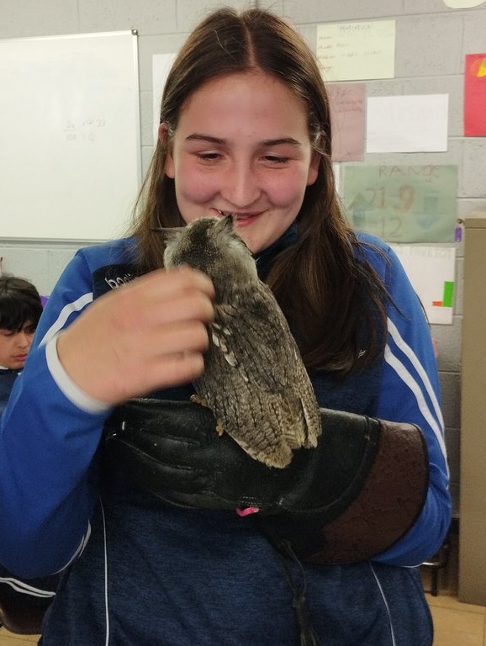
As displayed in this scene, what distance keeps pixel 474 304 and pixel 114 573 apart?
8.05 feet

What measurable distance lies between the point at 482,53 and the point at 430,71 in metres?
0.24

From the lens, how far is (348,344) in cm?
93

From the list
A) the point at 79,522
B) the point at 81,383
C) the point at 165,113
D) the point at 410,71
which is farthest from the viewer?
the point at 410,71

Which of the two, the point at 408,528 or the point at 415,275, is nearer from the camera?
the point at 408,528

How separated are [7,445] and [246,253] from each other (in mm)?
338

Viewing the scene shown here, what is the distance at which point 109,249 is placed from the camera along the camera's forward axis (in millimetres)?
1033

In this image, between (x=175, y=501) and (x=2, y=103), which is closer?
(x=175, y=501)

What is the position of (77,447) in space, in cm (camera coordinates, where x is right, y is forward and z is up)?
(-17, 70, -12)

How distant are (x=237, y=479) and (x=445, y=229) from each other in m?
3.00

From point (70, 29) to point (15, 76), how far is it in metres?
0.44

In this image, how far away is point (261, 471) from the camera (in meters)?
0.80

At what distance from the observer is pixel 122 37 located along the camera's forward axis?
3743mm

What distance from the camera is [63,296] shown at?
3.21 ft

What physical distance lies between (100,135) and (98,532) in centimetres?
333

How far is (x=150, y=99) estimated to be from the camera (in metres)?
3.79

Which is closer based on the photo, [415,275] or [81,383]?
[81,383]

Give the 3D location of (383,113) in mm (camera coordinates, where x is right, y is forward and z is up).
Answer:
(709, 3520, 1061)

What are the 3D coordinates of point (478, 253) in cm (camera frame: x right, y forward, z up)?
(98, 297, 29)

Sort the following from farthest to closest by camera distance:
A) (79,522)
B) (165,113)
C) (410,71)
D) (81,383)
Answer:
(410,71) > (165,113) > (79,522) > (81,383)

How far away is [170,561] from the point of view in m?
0.85

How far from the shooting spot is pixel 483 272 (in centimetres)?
298

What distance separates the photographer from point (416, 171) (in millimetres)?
3531
